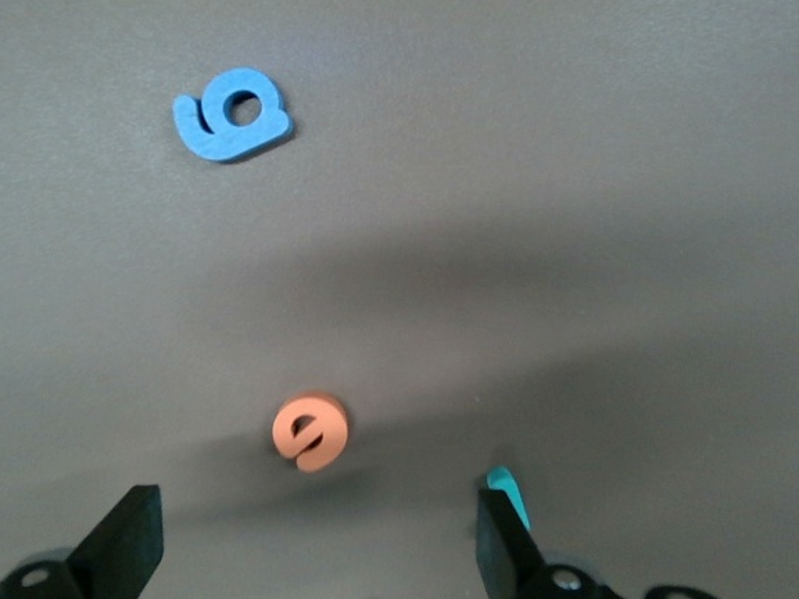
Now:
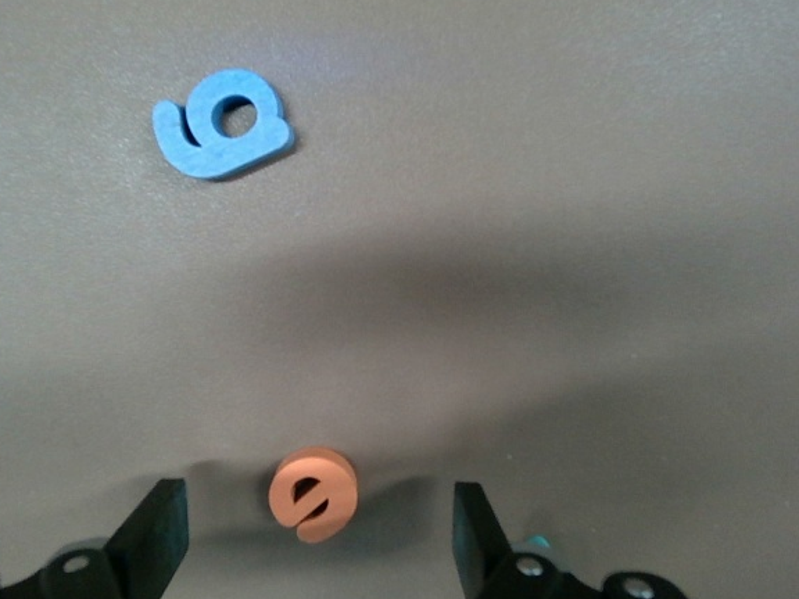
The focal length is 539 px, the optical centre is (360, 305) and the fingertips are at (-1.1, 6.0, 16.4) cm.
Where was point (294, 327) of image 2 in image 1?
[295, 293]
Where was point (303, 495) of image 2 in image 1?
[301, 430]
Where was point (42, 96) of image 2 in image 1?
[77, 90]
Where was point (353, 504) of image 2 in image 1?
[344, 438]
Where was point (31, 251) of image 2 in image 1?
[68, 223]
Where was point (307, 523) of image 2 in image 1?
[304, 454]
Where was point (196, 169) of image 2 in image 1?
[210, 153]
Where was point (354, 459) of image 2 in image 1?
[348, 404]
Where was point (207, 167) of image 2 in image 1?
[219, 151]
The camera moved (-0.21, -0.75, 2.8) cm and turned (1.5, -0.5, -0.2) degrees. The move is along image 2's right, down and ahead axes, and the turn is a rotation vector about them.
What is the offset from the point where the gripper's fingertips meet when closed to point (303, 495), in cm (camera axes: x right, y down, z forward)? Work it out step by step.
Same point in image 1: (301, 430)
Lens distortion: small
Corrected for the turn = (301, 430) rotated by (-1.5, 0.5, 0.2) degrees = (305, 445)
Shift in y = 445 - 495 = -50 px
Pixels from centre = 445 - 305 = 140 px
Depth = (focal length * move down - pixels from centre * move ahead) / shift = (539 * (-0.75) - 140 * 2.8) / (-50) = (-404.25 - 392) / (-50) = -796.25 / (-50) = 15.9 cm
Right of the camera = (x - centre x) * depth / focal length = (303 - 360) * 15.9 / 539 = -1.7 cm
Down from the camera = (y - centre y) * depth / focal length = (495 - 305) * 15.9 / 539 = 5.6 cm
Offset = (right, down, depth) - fingertips = (-1.7, 5.6, 15.9) - (-1.1, 6.0, 16.4) = (-0.6, -0.4, -0.5) cm
Would closing now pinch that exact spot? yes
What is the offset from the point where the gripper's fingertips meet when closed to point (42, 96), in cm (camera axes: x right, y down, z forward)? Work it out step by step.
Same point in image 1: (77, 90)
Lens distortion: small
Corrected for the turn = (77, 90) rotated by (-1.5, 0.5, 0.2) degrees = (86, 106)
Shift in x = 86 - 42 = 44 px
Pixels from centre = 86 - 360 = -274 px
Depth = (focal length * move right - pixels from centre * move ahead) / shift = (539 * (-0.21) - (-274) * 2.8) / 44 = (-113.19 - (-767.2)) / 44 = 654.01 / 44 = 14.9 cm
Right of the camera: about -8.9 cm
Down from the camera: about -5.9 cm
Offset = (right, down, depth) - fingertips = (-8.9, -5.9, 14.9) - (-1.1, 6.0, 16.4) = (-7.8, -11.9, -1.5) cm
Would closing now pinch that exact spot? no
